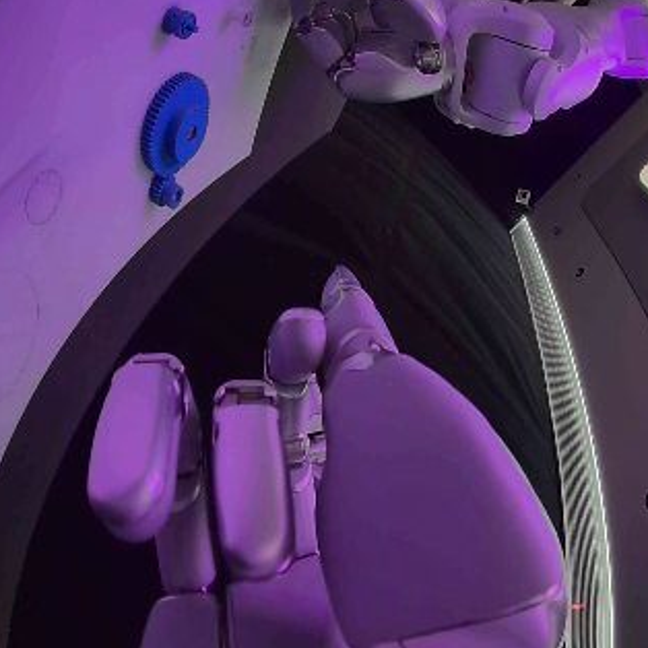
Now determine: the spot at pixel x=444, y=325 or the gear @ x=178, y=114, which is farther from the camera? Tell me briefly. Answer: I think the spot at pixel x=444, y=325.
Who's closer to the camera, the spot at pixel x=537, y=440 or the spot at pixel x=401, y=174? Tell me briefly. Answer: The spot at pixel x=537, y=440.
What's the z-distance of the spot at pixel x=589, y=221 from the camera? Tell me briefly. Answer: Somewhere near 1563 mm.
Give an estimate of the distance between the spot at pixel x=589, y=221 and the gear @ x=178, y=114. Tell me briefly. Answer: ~2666 mm
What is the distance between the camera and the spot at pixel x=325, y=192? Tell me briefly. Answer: Estimated at 1061 mm.
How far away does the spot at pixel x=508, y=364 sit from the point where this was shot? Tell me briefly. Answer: Somewhere near 1190 mm.
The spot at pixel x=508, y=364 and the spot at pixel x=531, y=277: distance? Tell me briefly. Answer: About 1237 mm.
